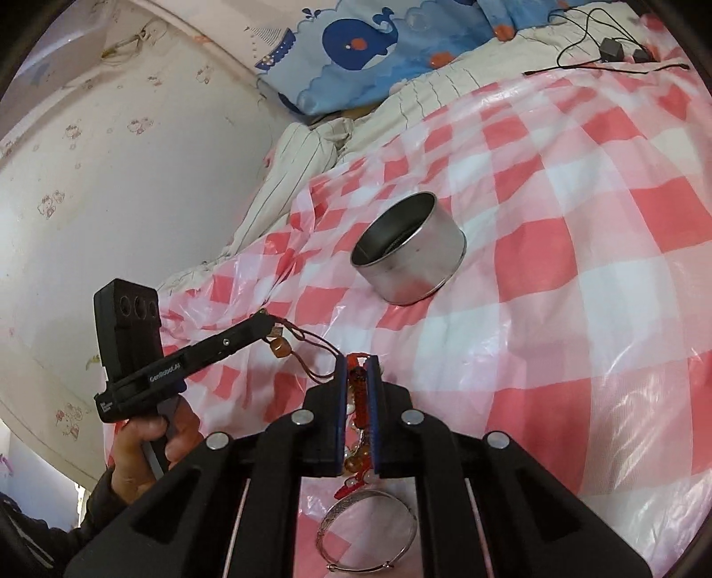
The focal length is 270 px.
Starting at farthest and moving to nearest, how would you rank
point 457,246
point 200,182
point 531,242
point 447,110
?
point 200,182, point 447,110, point 457,246, point 531,242

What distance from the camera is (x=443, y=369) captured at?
6.19 inches

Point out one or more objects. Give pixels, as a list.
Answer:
- red woven cord bracelet [356, 391]

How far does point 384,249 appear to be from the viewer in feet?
0.934

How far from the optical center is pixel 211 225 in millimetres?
963

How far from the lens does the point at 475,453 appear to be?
0.067 metres

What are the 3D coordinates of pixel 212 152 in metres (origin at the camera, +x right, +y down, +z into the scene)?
(-0.643, -0.646, 0.961)

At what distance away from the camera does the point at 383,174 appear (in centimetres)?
48.4

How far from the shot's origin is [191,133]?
2.932 ft

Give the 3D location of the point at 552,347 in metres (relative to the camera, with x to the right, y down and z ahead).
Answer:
(0.097, 0.025, 0.111)

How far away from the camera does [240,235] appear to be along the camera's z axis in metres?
0.697

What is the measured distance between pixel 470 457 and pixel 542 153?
0.253 m

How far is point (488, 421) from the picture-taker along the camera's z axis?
0.118 metres

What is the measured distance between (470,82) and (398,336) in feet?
1.993

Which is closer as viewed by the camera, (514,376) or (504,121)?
(514,376)

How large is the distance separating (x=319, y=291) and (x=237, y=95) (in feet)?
4.035

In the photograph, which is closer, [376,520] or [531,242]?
[376,520]

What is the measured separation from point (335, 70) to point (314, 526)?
1098mm
